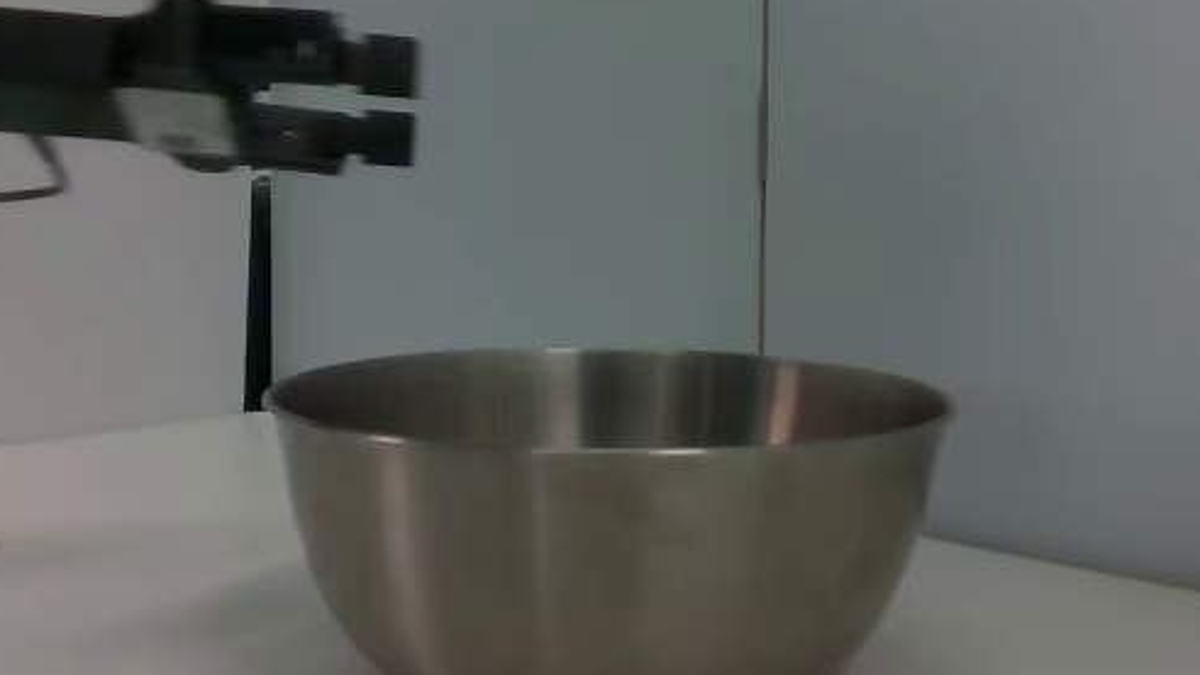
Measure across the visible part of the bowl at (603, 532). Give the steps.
Physical span ≈ 18.7 cm
Opposite edges: (303, 542), (913, 542)
Span in pixels = 913 - 303 = 610 px
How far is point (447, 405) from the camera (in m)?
0.573
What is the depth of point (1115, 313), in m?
0.638
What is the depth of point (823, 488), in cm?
42.0
